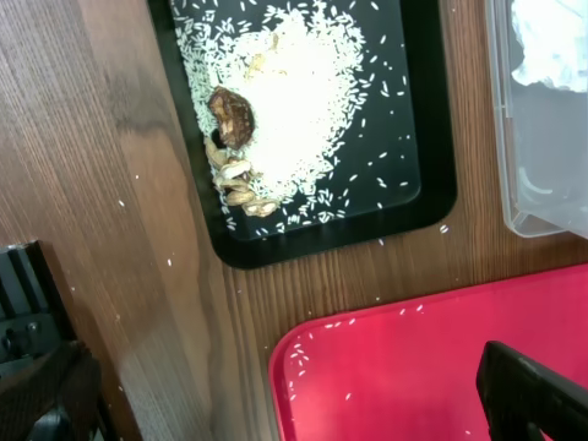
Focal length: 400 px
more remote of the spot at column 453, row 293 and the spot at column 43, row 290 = The spot at column 453, row 293
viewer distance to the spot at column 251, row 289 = 35cm
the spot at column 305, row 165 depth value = 32cm
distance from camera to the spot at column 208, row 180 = 31cm
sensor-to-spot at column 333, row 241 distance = 33cm
